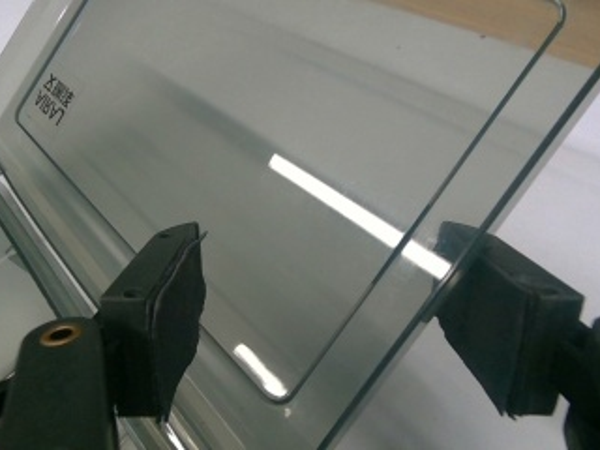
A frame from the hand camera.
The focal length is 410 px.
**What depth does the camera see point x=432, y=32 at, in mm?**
About 221mm

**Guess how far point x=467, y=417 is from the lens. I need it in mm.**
About 116mm

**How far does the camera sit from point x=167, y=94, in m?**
About 0.219m

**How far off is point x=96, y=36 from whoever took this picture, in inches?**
About 10.5in

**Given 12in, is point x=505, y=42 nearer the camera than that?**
Yep

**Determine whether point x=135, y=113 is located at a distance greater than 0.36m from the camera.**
Nope

